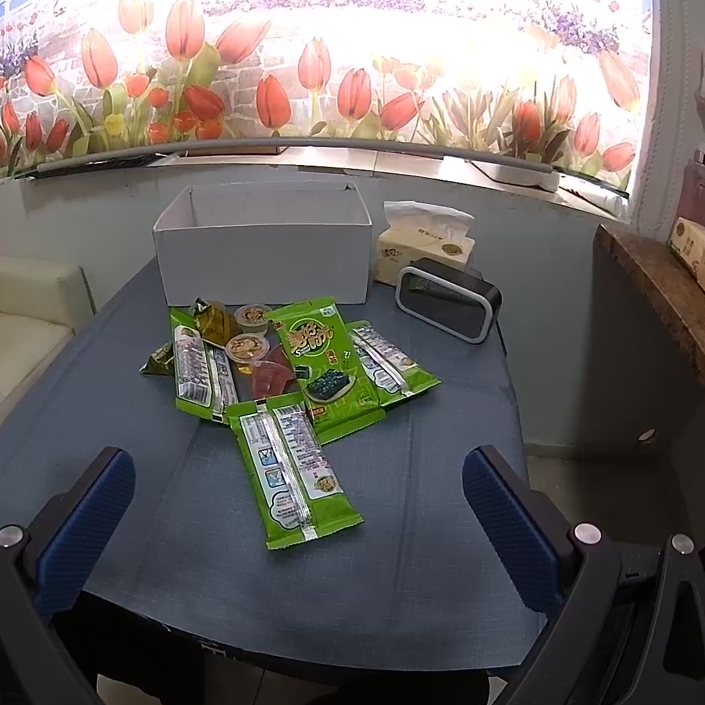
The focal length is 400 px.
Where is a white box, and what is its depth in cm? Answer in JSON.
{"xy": [278, 241], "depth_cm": 49.2}
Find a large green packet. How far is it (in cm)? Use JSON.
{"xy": [304, 505], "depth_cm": 30.0}
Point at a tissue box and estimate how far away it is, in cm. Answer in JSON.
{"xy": [400, 244], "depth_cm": 54.0}
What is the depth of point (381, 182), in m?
0.677
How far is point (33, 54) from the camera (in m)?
0.565
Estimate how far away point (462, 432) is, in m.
0.369
